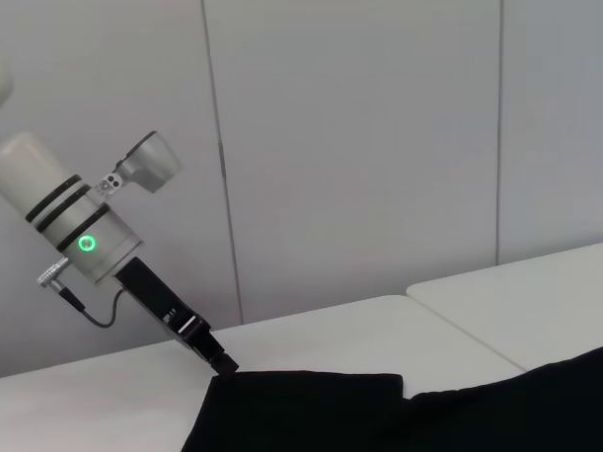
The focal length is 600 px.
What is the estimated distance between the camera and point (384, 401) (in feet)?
1.780

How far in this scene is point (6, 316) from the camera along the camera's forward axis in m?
0.724

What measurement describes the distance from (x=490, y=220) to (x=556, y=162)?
126mm

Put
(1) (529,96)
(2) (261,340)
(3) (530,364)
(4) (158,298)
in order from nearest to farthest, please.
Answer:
(4) (158,298) → (3) (530,364) → (2) (261,340) → (1) (529,96)

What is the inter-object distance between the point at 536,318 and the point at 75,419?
50.0 centimetres

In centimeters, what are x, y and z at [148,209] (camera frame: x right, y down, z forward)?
(-18.7, -2.0, 73.7)

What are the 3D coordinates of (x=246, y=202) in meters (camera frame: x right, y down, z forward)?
(-0.071, -0.030, 0.765)

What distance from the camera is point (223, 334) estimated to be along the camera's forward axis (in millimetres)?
716

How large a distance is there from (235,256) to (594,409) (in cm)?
44.9

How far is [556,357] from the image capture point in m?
0.595

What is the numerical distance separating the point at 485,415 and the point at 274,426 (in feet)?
0.587

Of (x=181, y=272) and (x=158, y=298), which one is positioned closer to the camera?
(x=158, y=298)

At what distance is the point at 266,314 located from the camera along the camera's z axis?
2.663ft

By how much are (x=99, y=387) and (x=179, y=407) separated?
106 millimetres

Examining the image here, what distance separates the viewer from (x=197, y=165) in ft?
2.418

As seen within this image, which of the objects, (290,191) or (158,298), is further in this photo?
(290,191)

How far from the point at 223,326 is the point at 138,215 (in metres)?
0.186

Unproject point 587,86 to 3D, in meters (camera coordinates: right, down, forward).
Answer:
(0.402, -0.196, 0.844)

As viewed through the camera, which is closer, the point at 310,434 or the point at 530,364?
the point at 310,434

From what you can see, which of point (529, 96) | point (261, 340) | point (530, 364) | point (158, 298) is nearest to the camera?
point (158, 298)

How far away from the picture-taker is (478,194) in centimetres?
84.7

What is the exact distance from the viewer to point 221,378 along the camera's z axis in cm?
59.9

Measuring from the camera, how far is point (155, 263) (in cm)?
75.9
